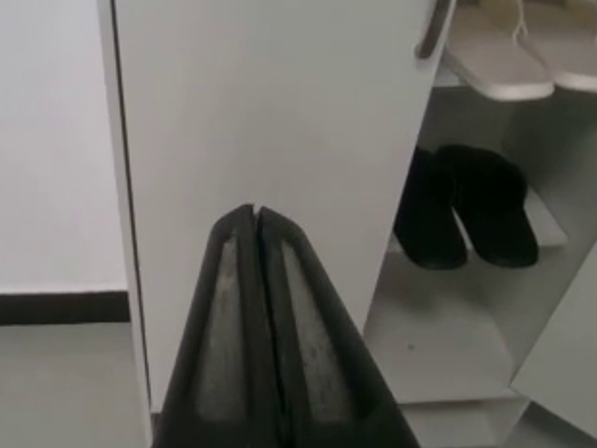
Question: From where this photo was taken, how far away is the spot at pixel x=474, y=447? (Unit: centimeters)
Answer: 108.7 centimeters

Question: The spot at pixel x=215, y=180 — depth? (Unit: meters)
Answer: 0.609 meters

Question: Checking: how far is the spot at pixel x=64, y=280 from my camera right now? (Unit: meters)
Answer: 1.074 meters

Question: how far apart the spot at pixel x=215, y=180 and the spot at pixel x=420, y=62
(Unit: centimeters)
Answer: 21.1 centimeters

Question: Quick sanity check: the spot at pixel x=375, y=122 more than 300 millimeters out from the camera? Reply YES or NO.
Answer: YES

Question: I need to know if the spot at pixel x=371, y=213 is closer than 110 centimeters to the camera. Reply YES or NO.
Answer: YES

